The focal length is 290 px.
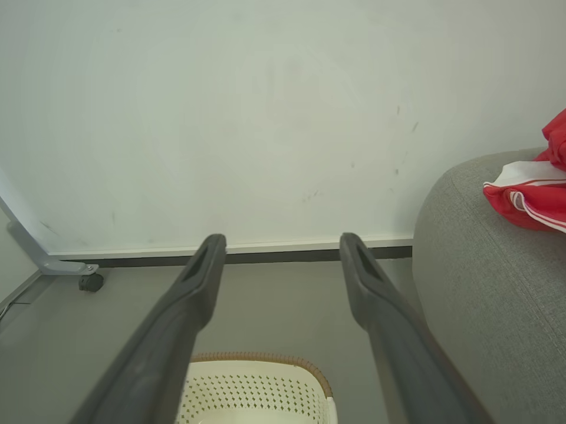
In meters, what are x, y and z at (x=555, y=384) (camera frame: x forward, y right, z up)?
(0.189, 0.207, -0.131)

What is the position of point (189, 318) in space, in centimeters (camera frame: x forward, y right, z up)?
(7.9, -2.6, -3.0)

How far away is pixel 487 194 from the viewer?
30.9 centimetres

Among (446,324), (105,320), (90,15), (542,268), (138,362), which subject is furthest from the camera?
(105,320)

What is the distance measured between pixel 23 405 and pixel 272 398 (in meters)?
0.573

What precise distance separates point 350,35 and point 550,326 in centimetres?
49.9

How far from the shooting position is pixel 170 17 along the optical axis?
1.753 feet

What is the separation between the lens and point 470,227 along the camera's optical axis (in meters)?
0.340

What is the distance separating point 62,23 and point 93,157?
28.0 centimetres

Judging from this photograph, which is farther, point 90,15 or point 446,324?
point 90,15

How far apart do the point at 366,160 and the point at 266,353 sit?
0.456m

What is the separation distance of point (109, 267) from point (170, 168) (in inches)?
18.63

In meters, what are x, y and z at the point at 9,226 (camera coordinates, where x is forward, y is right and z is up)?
(0.788, -0.759, -0.039)

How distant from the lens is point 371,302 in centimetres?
7.8

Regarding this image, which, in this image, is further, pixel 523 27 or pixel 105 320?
pixel 105 320

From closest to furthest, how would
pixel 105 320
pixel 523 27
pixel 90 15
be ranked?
1. pixel 523 27
2. pixel 90 15
3. pixel 105 320

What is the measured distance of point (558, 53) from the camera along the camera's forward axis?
44.8 cm

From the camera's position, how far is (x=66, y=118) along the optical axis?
0.677m

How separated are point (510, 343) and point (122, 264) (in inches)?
38.93

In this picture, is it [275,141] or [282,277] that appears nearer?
[275,141]

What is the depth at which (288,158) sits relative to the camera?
0.635 m

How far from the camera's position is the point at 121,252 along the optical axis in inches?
34.59

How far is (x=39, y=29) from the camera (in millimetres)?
582
